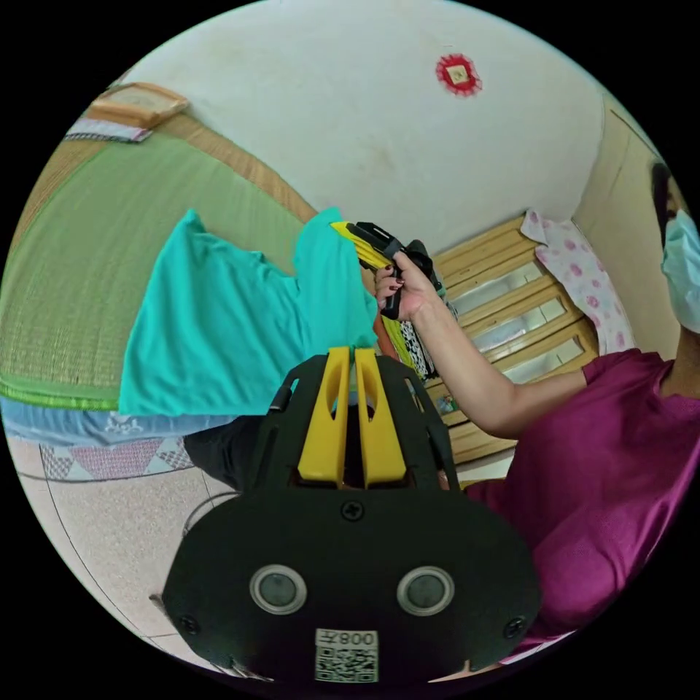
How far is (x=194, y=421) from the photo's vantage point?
33.0 centimetres

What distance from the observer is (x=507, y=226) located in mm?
1900

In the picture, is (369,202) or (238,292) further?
(369,202)

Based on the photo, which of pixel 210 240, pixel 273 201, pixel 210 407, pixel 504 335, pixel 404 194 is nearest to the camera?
pixel 210 407

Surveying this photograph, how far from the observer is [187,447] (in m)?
0.68

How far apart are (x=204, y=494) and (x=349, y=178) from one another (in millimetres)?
2246

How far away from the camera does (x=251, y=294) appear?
0.53 metres

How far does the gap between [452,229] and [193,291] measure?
265.0cm

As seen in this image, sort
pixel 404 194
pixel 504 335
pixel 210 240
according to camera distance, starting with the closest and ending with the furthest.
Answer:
pixel 210 240
pixel 404 194
pixel 504 335

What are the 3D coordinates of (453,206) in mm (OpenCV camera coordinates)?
(1070, -1570, 1660)

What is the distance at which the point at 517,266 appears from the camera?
73.49 inches

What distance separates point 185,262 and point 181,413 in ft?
1.06

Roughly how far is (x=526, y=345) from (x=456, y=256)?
1.39 metres

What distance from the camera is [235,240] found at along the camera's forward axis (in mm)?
555

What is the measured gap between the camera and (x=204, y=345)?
0.33 m

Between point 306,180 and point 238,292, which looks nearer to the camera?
point 238,292

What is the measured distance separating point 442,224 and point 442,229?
76 mm

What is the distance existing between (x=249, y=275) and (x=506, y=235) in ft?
9.74

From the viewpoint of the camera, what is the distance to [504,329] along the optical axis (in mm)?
1995

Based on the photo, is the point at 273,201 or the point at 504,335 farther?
the point at 504,335

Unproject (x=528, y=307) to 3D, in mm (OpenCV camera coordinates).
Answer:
(2062, -571, 1831)

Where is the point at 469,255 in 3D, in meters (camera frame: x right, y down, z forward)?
(1.491, -1.272, 2.166)

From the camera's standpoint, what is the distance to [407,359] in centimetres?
129.6
